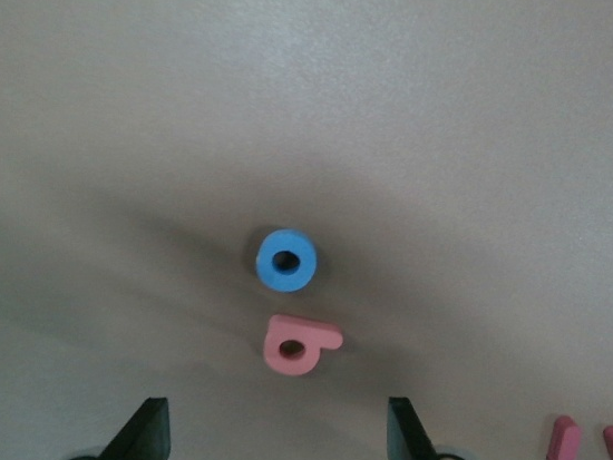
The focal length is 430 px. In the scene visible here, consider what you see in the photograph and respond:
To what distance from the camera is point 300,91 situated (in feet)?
0.547

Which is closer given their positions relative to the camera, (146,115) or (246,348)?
(146,115)

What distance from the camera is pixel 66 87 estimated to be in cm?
16.4

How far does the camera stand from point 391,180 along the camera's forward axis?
0.576ft

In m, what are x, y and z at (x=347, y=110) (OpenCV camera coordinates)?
(0.016, -0.046, 0.169)

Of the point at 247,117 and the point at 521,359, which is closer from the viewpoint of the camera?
the point at 247,117

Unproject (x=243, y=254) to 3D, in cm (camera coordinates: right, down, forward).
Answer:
(-2.6, 1.0, 18.1)

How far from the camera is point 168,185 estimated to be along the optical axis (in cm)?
17.4

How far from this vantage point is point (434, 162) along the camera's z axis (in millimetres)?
174

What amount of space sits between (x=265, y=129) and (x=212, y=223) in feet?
0.143

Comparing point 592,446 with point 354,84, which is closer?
point 354,84

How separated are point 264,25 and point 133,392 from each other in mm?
167

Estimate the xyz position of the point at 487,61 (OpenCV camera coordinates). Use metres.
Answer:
(0.069, -0.064, 0.166)

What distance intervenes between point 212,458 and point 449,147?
0.589ft

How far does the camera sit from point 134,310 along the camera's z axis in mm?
185

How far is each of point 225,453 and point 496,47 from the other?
0.699 feet

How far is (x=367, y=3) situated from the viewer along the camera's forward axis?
0.527 feet

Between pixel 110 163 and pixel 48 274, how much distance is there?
5.6cm

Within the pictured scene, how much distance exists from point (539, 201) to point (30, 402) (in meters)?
0.244

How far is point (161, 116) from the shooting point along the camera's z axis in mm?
168

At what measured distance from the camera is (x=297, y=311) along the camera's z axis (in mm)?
188
